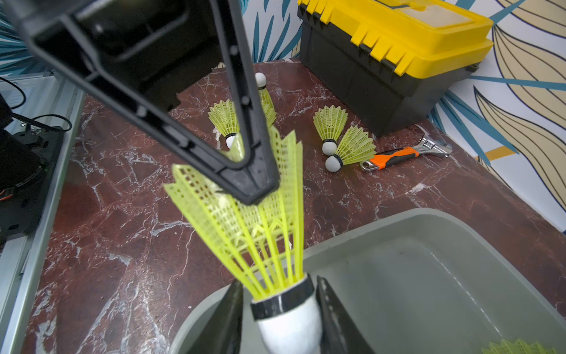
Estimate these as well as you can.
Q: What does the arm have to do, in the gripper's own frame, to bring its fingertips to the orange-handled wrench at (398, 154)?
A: 218mm right; 45mm down; 282mm forward.
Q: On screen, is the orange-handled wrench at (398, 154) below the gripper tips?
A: Nope.
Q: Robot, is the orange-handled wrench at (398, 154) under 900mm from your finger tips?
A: Yep.
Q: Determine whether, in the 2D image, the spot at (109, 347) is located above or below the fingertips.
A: Below.
